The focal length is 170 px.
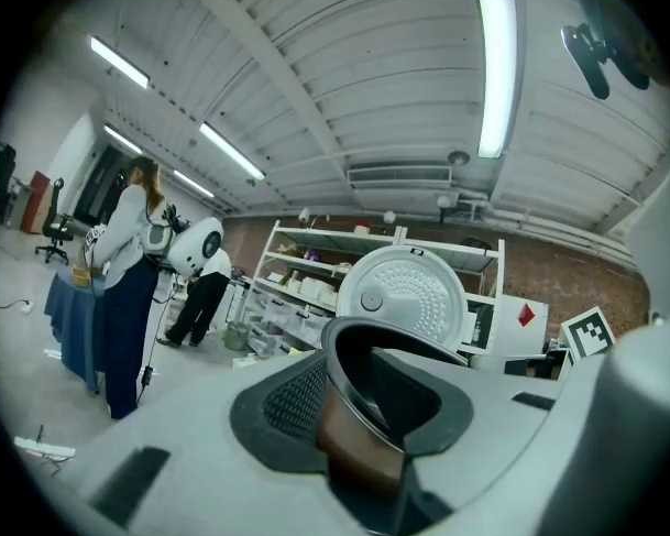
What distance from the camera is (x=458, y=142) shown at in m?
1.174

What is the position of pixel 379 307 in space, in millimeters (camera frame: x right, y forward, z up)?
(85, 310, -77)

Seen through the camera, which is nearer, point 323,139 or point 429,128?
point 429,128

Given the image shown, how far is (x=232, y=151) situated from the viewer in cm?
182.8

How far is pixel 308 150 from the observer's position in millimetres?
2033

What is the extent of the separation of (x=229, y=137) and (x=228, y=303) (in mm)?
2757

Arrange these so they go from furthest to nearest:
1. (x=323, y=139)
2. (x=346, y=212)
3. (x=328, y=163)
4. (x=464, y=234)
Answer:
(x=346, y=212) > (x=328, y=163) > (x=464, y=234) > (x=323, y=139)

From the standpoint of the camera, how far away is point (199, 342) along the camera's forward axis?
64.90 inches

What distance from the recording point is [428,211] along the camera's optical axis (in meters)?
1.968

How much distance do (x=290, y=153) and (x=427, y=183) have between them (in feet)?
6.362

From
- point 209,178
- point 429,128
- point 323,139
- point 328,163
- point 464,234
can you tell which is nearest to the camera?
point 429,128

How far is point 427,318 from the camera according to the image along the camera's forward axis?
292mm

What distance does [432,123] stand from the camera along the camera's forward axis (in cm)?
112.4

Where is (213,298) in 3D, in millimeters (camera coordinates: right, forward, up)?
(-1325, 1612, -334)

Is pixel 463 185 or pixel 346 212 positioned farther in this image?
pixel 346 212

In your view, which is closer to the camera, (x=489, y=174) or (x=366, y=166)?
(x=489, y=174)

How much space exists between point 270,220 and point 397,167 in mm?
3190

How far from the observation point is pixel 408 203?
1.969m

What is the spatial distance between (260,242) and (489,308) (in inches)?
164.87

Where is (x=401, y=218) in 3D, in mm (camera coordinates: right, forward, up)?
(933, 2212, 710)

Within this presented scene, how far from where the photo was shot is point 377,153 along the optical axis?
5.760ft

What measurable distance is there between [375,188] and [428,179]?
26.55 inches

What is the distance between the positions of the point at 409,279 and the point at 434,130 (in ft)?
5.924
